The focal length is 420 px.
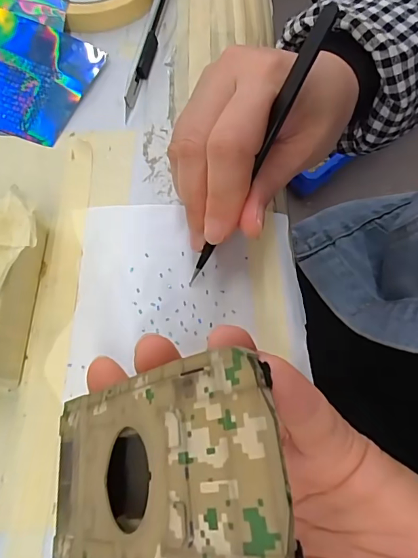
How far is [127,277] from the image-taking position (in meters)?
0.21

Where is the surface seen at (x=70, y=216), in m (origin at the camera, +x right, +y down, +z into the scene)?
(-0.074, -0.035, 0.223)

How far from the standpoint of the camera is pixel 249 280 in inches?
8.38

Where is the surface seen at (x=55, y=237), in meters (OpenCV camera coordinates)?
(-0.081, -0.023, 0.221)

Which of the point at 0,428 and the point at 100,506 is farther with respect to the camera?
the point at 0,428

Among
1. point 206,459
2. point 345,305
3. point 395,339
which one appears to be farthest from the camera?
point 345,305

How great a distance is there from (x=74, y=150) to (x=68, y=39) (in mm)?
78

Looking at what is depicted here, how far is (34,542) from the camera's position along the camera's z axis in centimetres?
18.2

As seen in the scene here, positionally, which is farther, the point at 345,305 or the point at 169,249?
the point at 345,305

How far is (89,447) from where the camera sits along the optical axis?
141 millimetres

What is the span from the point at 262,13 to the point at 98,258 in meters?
0.21

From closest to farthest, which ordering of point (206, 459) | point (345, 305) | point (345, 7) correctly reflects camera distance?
point (206, 459)
point (345, 7)
point (345, 305)

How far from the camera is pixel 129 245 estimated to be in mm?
216

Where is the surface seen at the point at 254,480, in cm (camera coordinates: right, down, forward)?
(0.9, 3.9, 9.2)

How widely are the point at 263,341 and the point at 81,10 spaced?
0.24 m

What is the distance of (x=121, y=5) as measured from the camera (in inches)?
9.95

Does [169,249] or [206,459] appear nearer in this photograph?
[206,459]

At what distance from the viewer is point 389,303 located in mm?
323

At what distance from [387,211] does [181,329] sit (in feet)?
0.90

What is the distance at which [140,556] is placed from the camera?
114 millimetres

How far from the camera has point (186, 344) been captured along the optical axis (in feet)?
0.67

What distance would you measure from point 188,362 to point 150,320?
9.9cm

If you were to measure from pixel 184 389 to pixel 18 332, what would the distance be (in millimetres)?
111
